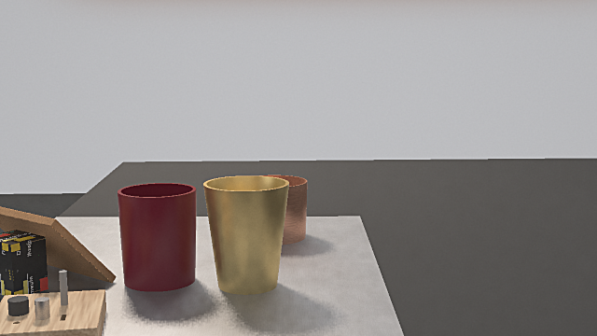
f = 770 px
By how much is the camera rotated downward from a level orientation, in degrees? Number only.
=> 9
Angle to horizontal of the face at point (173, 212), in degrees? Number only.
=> 89
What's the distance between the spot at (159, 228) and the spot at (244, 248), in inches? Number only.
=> 3
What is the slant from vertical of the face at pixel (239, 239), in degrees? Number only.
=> 7
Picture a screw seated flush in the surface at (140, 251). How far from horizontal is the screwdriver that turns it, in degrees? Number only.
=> 2
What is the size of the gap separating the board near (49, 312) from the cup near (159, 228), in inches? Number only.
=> 2
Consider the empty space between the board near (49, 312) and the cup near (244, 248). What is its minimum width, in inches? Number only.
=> 4
